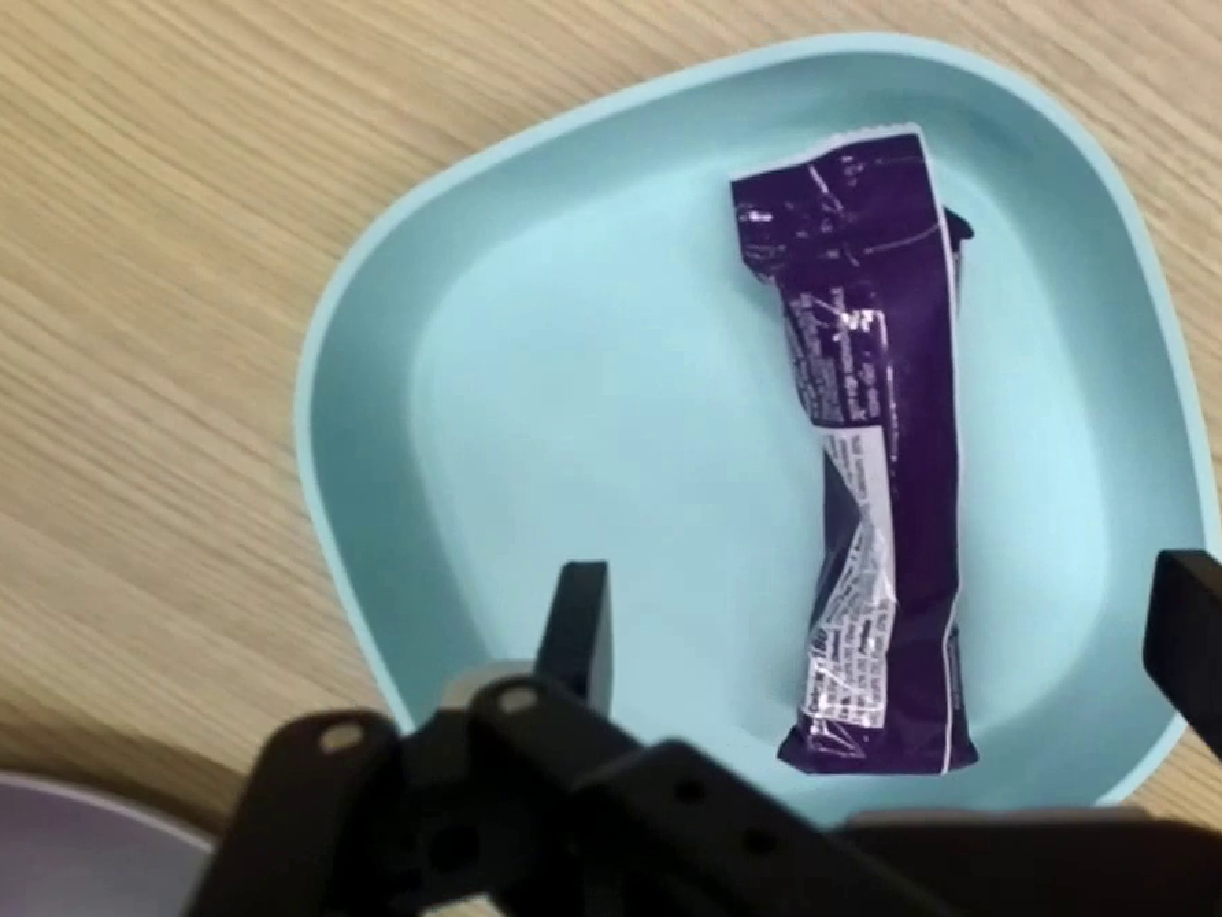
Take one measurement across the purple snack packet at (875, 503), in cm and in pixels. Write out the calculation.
Real span ≈ 14.3 cm
Edges: (844, 136), (898, 773)
Span in the image = √((898 - 844)² + (773 - 136)²) = 639 px
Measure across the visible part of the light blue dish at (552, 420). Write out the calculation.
Real span ≈ 18.9 cm
Edges: (300, 462), (1196, 405)
Span in the image = √((1196 - 300)² + (462 - 405)²) = 898 px
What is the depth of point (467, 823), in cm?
11.6
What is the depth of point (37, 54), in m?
0.222
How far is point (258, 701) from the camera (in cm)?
26.2
